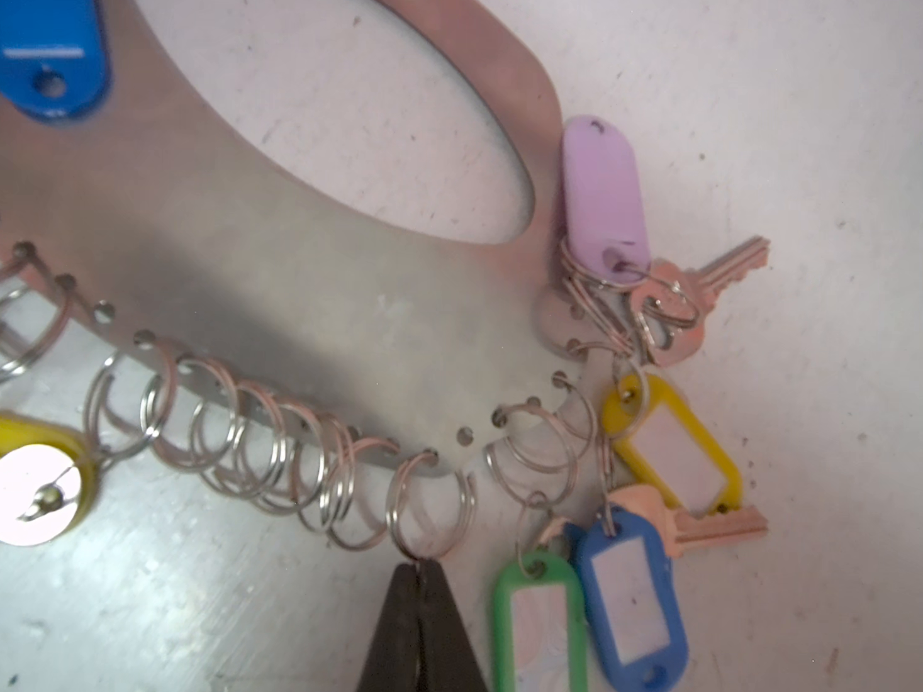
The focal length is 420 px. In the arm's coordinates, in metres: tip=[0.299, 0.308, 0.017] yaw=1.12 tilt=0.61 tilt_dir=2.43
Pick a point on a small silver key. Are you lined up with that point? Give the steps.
Small silver key: pixel (22, 489)
Spot straight below the gripper: (402, 573)
Gap right in the picture ≈ -0.078 m
Gap up in the picture ≈ 0.022 m
Picture right, in the arm's axes = (cos(yaw), sin(yaw)) = (cos(1.12), sin(1.12)) = (0.436, 0.900)
Picture up, in the arm's axes = (-sin(yaw), cos(yaw)) = (-0.900, 0.436)
Move = gap right × picture right + gap up × picture up = -0.078 × (0.436, 0.900) + 0.022 × (-0.900, 0.436) = (-0.054, -0.061) m
Target = tip + move = (0.299, 0.308) + (-0.054, -0.061) = (0.245, 0.247) m
Distance to move = √((-0.054)² + (-0.061)²) = 0.081 m
Lined up (within 0.02 m)? 0.081 ≥ 0.02, so no
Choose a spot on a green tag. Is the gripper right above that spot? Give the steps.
Green tag: pixel (538, 599)
Spot straight below the gripper: (402, 573)
Gap right in the picture ≈ 0.035 m
Gap up in the picture ≈ -0.008 m
Picture right, in the arm's axes = (cos(yaw), sin(yaw)) = (cos(1.12), sin(1.12)) = (0.436, 0.900)
Picture up, in the arm's axes = (-sin(yaw), cos(yaw)) = (-0.900, 0.436)
Move = gap right × picture right + gap up × picture up = 0.035 × (0.436, 0.900) + (-0.008) × (-0.900, 0.436) = (0.022, 0.028) m
Target = tip + move = (0.299, 0.308) + (0.022, 0.028) = (0.321, 0.336) m
Distance to move = √(0.022² + 0.028²) = 0.036 m
Lined up (within 0.02 m)? 0.036 ≥ 0.02, so no
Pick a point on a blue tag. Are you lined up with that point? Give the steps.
Blue tag: pixel (622, 564)
Spot straight below the gripper: (402, 573)
Gap right in the picture ≈ 0.057 m
Gap up in the picture ≈ 0.000 m
Picture right, in the arm's axes = (cos(yaw), sin(yaw)) = (cos(1.12), sin(1.12)) = (0.436, 0.900)
Picture up, in the arm's axes = (-sin(yaw), cos(yaw)) = (-0.900, 0.436)
Move = gap right × picture right + gap up × picture up = 0.057 × (0.436, 0.900) + 0.000 × (-0.900, 0.436) = (0.025, 0.051) m
Target = tip + move = (0.299, 0.308) + (0.025, 0.051) = (0.324, 0.359) m
Distance to move = √(0.025² + 0.051²) = 0.057 m
Lined up (within 0.02 m)? 0.057 ≥ 0.02, so no
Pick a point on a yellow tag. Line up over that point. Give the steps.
Yellow tag: pixel (669, 449)
Spot straight below the gripper: (402, 573)
Gap right in the picture ≈ 0.074 m
Gap up in the picture ≈ 0.026 m
Picture right, in the arm's axes = (cos(yaw), sin(yaw)) = (cos(1.12), sin(1.12)) = (0.436, 0.900)
Picture up, in the arm's axes = (-sin(yaw), cos(yaw)) = (-0.900, 0.436)
Move = gap right × picture right + gap up × picture up = 0.074 × (0.436, 0.900) + 0.026 × (-0.900, 0.436) = (0.009, 0.078) m
Target = tip + move = (0.299, 0.308) + (0.009, 0.078) = (0.308, 0.386) m
Distance to move = √(0.009² + 0.078²) = 0.079 m
Already lined up (within 0.02 m)? 0.079 ≥ 0.02, so no
